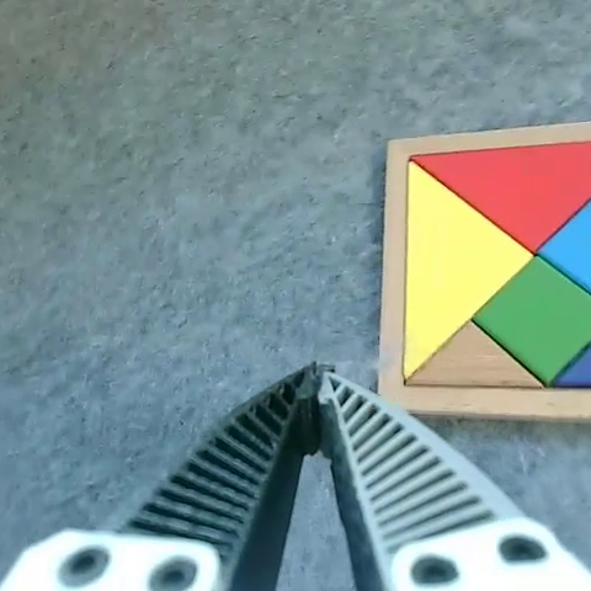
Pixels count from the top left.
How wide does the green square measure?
0.034 meters

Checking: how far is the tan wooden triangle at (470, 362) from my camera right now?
0.198 meters

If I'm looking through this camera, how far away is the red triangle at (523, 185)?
0.220 meters

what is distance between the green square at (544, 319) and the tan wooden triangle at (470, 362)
0.030 meters

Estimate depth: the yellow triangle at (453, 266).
0.213 meters

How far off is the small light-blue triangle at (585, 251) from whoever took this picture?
0.204 meters

